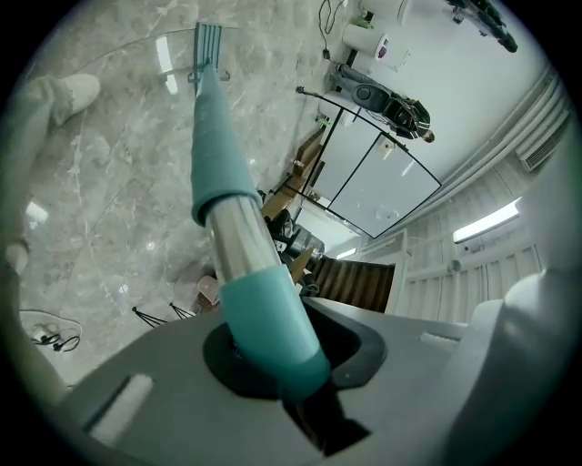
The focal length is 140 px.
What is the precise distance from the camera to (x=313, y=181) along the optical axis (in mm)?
3231

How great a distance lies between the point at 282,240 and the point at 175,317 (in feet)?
4.303

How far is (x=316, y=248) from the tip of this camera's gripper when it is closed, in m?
2.969

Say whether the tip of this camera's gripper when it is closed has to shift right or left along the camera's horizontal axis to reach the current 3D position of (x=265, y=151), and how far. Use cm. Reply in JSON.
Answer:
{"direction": "left", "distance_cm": 22.7}

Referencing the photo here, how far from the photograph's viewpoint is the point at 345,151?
228.6 centimetres

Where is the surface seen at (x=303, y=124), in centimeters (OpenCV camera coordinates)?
(15.4, -133.2, 143.2)

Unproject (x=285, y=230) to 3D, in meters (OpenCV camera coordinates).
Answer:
(-0.054, -0.016, 1.536)

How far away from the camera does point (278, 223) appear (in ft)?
4.655

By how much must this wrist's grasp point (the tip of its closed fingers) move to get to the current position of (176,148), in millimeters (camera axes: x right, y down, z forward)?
(-469, -391, 299)

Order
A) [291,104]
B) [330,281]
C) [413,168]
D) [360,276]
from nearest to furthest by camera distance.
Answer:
[291,104] < [413,168] < [360,276] < [330,281]

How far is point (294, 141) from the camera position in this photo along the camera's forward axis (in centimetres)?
154.2

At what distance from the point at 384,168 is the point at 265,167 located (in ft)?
4.057

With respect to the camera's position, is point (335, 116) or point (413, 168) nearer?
point (413, 168)

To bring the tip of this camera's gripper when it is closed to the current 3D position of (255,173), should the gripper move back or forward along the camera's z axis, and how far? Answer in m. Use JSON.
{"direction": "forward", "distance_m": 1.075}

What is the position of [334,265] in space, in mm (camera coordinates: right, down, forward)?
(1189, 910, 3610)

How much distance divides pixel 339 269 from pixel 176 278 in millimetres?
3449

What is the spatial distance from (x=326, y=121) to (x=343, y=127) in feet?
1.563

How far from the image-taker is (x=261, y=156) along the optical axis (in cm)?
108.8

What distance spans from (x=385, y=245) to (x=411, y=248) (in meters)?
0.727

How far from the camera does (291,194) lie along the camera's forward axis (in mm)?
2055

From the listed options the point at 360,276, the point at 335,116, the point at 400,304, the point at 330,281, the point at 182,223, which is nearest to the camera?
the point at 182,223

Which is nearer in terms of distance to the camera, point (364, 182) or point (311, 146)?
point (364, 182)

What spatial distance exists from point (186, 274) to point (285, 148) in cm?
162.3

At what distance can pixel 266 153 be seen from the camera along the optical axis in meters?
1.138

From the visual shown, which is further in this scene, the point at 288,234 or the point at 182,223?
the point at 288,234

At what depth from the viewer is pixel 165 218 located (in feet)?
1.789

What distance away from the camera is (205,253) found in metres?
1.081
